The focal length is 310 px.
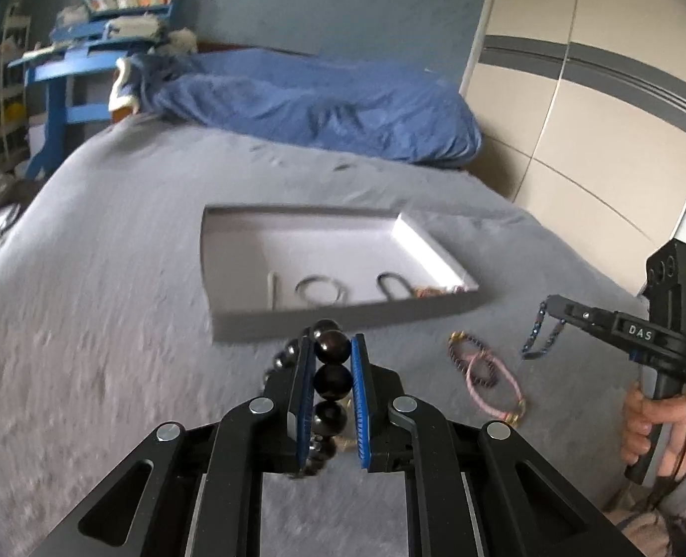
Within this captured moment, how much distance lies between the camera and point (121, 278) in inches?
9.86

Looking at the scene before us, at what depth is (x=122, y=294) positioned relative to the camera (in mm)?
236

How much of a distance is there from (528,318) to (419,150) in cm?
81.2

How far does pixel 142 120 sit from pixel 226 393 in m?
0.851

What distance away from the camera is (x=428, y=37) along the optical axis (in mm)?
1469

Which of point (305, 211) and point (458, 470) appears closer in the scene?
point (458, 470)

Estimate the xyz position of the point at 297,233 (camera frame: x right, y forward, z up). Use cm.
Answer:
(-6.0, 40.2, 5.9)

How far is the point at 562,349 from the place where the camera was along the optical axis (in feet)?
1.101

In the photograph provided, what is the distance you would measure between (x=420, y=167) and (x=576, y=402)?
0.932m

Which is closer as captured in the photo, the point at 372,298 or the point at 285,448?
the point at 285,448

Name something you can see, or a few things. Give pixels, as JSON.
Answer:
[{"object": "dark bead bracelet", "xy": [332, 381]}, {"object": "grey tray", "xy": [335, 314]}]

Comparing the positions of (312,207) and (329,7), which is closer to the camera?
(312,207)

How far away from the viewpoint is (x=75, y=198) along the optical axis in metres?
0.321

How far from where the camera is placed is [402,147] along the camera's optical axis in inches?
39.71

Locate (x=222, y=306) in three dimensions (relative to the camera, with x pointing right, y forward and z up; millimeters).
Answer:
(-109, 262, -26)

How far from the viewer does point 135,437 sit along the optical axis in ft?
0.473

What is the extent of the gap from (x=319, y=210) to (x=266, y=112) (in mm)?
695

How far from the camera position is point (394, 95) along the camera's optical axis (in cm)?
102.5
